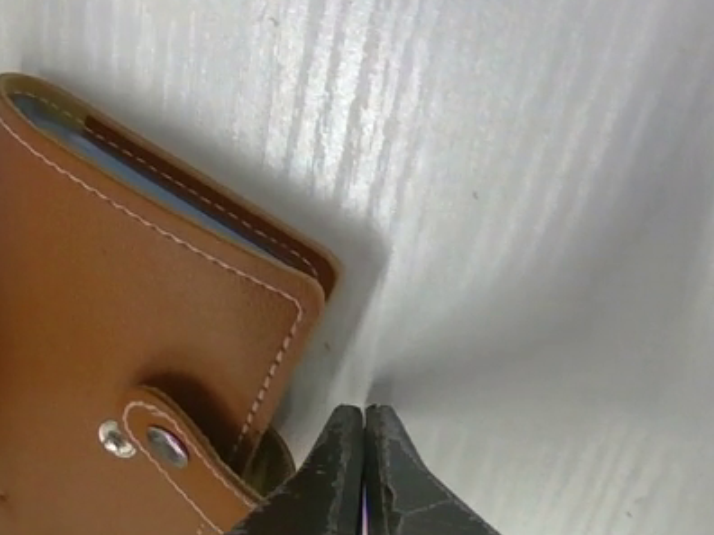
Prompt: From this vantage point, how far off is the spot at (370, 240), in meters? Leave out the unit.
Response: 0.144

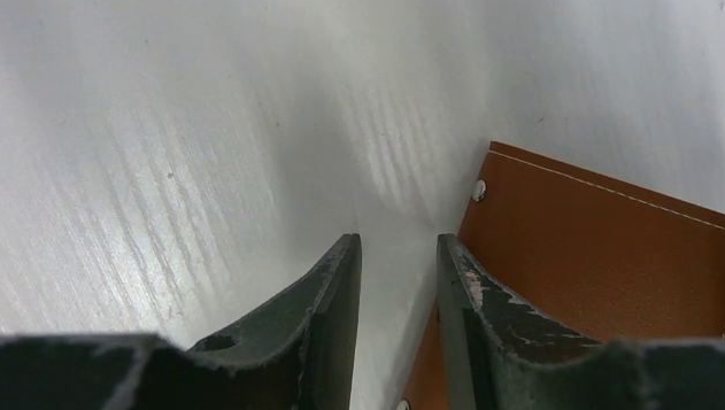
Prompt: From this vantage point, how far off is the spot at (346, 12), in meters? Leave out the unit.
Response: 0.139

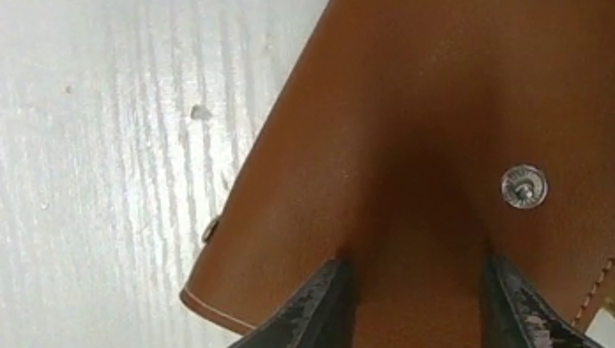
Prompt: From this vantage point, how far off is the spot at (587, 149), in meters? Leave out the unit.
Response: 0.138

